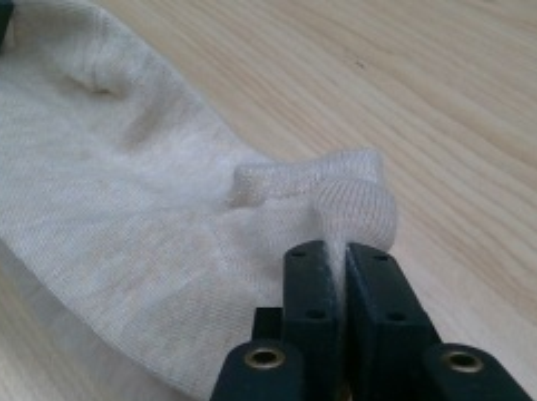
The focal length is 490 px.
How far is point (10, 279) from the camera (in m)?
0.16
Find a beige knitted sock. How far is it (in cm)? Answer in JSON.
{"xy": [141, 217], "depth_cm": 11.5}
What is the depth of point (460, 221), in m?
0.19
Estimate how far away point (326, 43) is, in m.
0.25
